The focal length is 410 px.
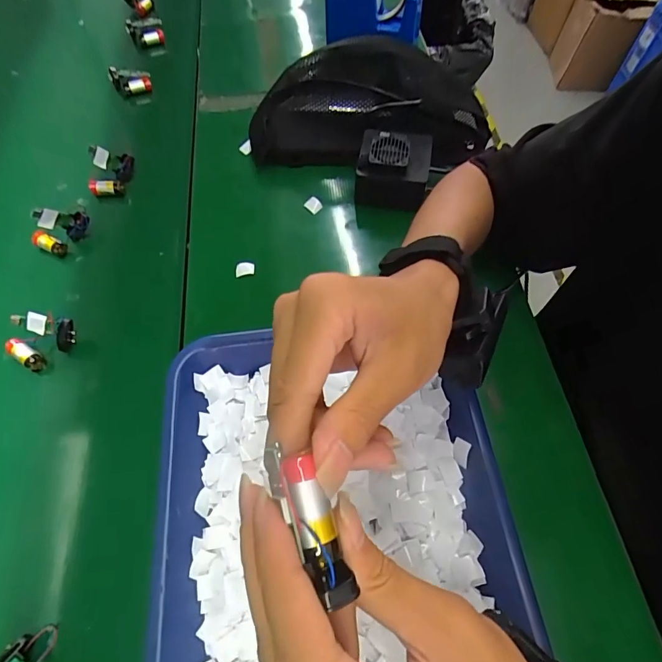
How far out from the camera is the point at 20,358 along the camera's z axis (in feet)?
1.247

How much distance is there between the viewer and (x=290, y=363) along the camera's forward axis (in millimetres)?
157

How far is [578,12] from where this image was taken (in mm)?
1687

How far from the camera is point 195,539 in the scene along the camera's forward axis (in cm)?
30.7

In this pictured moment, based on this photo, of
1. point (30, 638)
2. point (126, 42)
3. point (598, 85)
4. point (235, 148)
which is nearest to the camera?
point (30, 638)

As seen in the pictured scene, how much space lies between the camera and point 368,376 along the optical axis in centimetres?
16.9

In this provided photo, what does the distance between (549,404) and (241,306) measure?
1.078 feet

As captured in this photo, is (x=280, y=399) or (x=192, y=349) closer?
(x=280, y=399)

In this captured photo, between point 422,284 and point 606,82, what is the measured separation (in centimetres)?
216.2

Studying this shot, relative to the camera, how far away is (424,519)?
0.307 metres

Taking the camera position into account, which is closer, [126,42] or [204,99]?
[204,99]

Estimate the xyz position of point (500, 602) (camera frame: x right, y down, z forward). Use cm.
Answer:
(11.4, 18.1, 27.4)

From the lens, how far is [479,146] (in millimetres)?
512

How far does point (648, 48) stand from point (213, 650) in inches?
82.08

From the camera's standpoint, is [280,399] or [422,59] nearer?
[280,399]

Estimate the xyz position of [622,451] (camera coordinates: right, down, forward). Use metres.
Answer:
(0.291, 0.120, 0.409)

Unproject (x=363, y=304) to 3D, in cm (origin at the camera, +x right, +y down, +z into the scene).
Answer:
(1.3, -1.1, 16.6)

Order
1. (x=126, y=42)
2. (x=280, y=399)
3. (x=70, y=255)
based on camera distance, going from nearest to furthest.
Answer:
(x=280, y=399), (x=70, y=255), (x=126, y=42)

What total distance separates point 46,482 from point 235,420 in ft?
0.630

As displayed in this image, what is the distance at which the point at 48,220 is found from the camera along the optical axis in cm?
42.8

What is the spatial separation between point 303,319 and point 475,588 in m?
0.255

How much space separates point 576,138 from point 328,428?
274 mm

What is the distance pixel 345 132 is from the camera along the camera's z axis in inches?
19.09
